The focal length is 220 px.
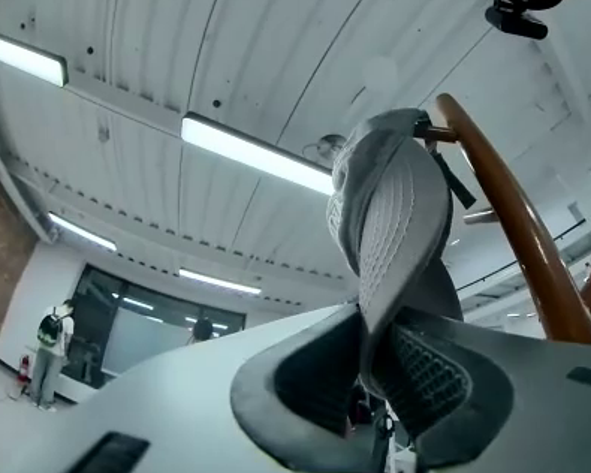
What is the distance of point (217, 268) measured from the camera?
3849 mm

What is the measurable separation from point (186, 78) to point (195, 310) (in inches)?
173.86

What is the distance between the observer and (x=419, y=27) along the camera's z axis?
81.6 centimetres

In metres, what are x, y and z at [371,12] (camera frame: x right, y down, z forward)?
(0.339, -1.217, 0.826)

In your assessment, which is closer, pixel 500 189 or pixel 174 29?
pixel 500 189

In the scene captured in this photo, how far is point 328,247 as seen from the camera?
2.944 meters

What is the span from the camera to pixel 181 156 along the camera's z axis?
1.944m

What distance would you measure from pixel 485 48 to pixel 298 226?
2.384 metres

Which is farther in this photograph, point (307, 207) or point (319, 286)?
point (319, 286)

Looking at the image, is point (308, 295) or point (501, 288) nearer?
point (501, 288)

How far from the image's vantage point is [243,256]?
339.6 centimetres

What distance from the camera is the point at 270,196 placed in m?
2.241

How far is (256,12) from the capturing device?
37.14 inches

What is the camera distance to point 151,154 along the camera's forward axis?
197.0 centimetres

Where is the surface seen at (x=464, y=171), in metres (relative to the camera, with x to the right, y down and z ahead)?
(1.538, -0.573, 1.638)

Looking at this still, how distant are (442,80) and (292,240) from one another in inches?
91.17

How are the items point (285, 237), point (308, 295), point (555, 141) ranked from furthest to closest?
point (308, 295), point (285, 237), point (555, 141)

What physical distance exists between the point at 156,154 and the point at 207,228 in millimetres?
1107

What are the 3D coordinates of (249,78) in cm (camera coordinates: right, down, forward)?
(-35.4, -99.9, 129.1)

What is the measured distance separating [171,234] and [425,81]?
11.159 feet

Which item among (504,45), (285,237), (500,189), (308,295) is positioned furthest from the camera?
(308,295)

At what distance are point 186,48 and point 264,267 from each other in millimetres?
2849

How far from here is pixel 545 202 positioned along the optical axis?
1738 millimetres
